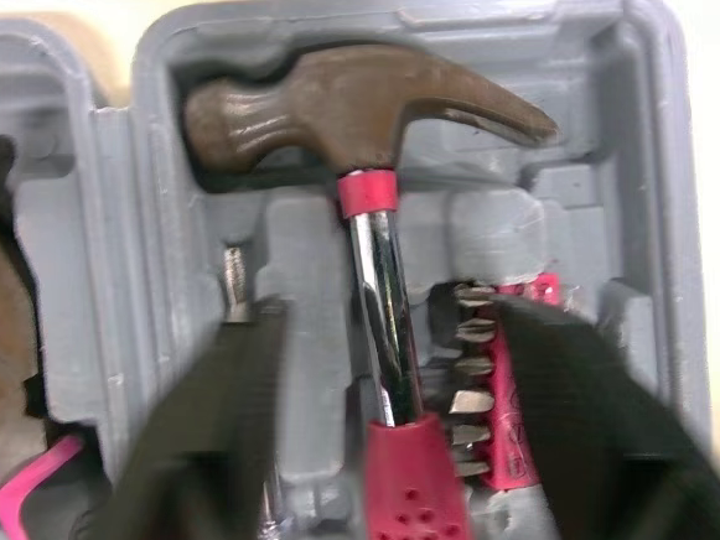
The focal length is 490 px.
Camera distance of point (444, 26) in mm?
106 millimeters.

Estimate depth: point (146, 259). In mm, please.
101 millimeters.

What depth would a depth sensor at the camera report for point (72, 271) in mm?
101 millimeters.

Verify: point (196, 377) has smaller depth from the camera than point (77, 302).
Yep.

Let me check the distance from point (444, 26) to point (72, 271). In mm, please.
95 millimeters.

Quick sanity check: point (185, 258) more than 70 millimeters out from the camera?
Yep.

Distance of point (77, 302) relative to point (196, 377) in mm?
42 millimeters.

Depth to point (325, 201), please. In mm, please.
107 millimeters.

